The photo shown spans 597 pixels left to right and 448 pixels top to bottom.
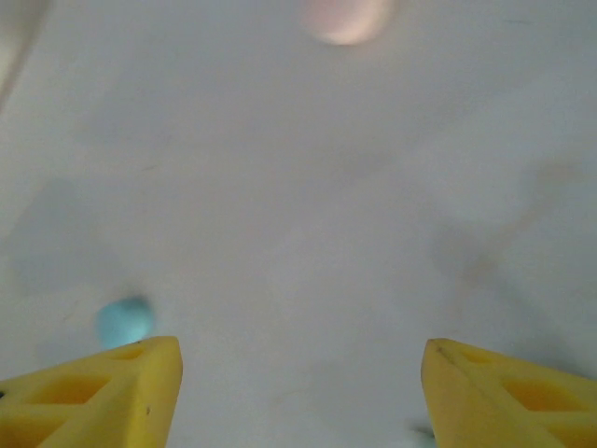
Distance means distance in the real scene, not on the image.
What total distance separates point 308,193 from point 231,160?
67mm

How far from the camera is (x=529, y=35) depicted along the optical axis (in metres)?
0.156

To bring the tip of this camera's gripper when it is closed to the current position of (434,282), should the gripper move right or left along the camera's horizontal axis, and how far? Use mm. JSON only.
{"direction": "right", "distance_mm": 69}

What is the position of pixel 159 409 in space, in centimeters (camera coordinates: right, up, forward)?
(-3.1, -4.1, 8.1)

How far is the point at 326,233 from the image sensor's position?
220 millimetres

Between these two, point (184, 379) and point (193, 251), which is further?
point (184, 379)

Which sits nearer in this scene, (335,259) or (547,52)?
(547,52)

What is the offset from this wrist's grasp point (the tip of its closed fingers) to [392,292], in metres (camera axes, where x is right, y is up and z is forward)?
(0.051, -0.004, 0.106)

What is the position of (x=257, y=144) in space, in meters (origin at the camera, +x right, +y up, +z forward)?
(-0.026, 0.053, 0.243)

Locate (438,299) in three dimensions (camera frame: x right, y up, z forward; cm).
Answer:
(7.2, -3.8, 18.6)

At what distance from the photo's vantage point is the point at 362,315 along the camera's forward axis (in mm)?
211

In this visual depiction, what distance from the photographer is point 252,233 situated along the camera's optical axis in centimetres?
25.2

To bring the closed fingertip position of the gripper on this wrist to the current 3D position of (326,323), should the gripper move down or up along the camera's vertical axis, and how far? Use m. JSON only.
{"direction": "down", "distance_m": 0.027}

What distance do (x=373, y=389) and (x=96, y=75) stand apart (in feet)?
1.175

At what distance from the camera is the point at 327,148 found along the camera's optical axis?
0.215 metres

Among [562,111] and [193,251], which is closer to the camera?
[562,111]

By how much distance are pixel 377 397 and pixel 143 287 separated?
0.225 meters

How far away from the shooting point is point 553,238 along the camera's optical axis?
0.515 ft

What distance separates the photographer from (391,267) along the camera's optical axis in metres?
0.199

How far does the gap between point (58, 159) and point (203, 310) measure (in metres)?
0.261

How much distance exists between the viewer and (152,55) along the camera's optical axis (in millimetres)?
296

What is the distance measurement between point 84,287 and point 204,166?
0.746ft

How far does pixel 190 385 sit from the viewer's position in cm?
30.4

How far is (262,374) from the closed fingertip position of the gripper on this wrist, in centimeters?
18.1

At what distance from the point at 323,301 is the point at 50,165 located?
36.6 centimetres

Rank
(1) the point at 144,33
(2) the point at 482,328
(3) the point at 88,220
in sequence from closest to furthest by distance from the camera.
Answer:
(2) the point at 482,328 < (1) the point at 144,33 < (3) the point at 88,220

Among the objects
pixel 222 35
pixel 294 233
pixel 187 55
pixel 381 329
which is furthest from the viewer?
pixel 187 55
